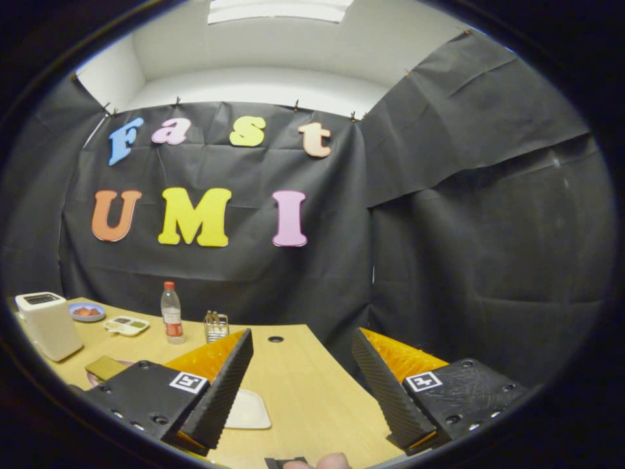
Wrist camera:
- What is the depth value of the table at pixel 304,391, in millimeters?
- Looks like 316 mm.
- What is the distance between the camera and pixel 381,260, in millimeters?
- I'd estimate 976 mm.
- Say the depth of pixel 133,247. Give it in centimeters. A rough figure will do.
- Depth: 74 cm.
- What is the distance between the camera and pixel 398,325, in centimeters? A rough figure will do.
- Around 77 cm.
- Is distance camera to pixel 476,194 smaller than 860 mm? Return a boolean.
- True
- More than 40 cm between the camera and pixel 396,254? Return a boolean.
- True
